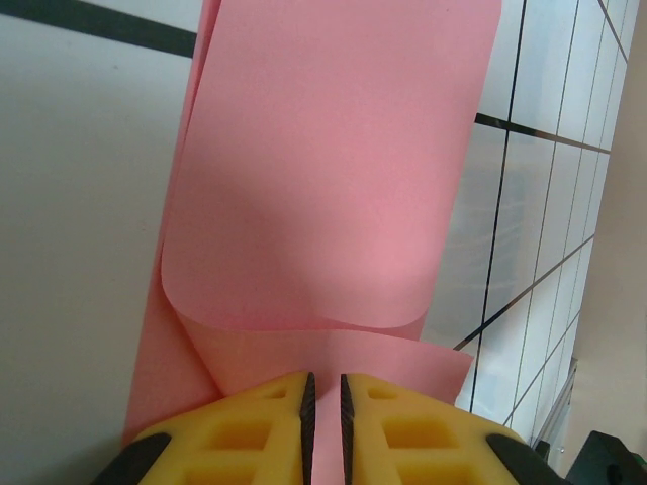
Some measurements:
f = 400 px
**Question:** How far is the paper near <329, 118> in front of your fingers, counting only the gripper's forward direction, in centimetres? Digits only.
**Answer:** 2.5

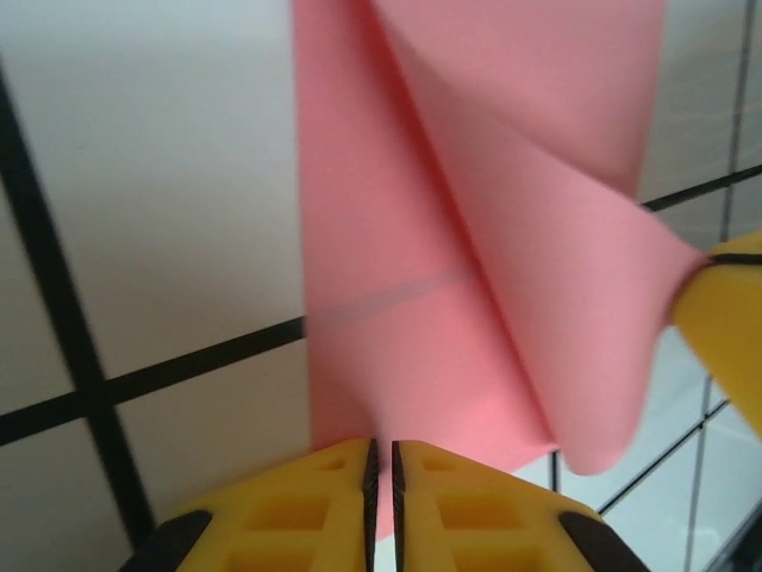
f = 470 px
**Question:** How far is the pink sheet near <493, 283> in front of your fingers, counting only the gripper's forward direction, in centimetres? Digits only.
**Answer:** 2.3

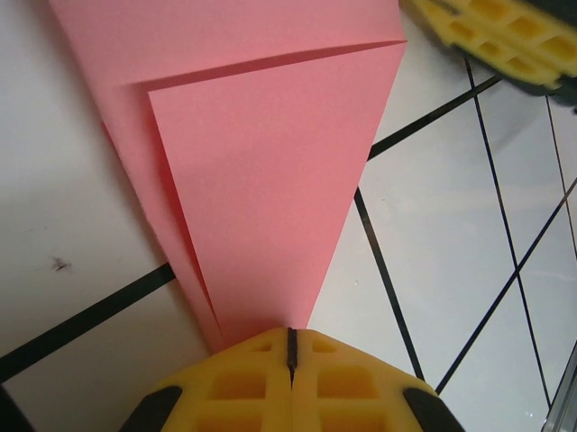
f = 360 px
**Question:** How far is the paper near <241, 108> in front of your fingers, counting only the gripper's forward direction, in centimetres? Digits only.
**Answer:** 2.0

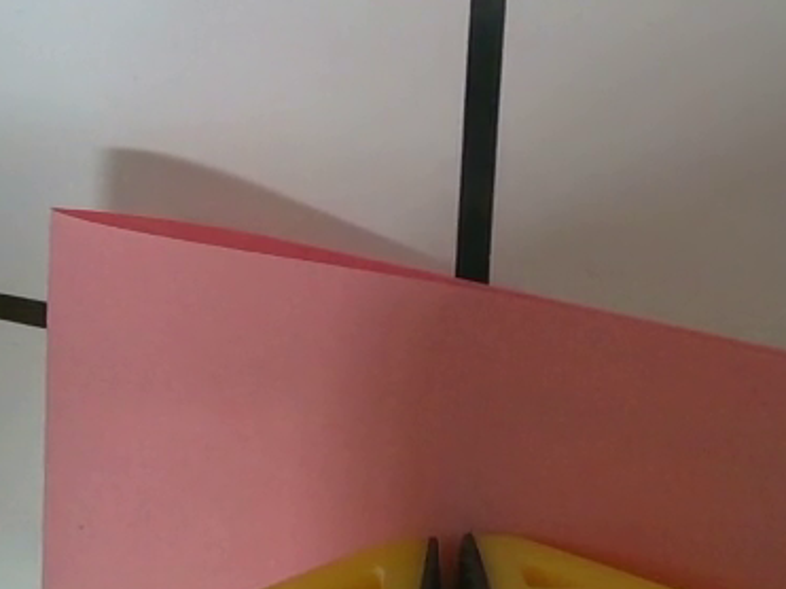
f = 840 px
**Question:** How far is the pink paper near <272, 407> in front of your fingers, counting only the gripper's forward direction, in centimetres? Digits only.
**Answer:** 1.3

